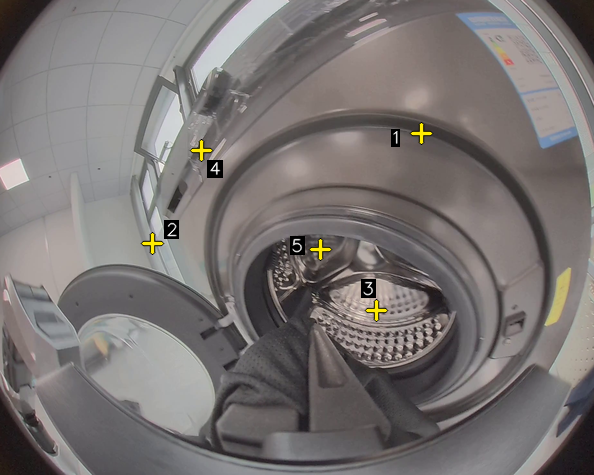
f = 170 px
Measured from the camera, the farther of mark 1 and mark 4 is mark 4.
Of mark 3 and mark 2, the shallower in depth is mark 3.
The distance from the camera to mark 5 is 0.498 m.
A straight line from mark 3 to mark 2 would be 4.009 m long.
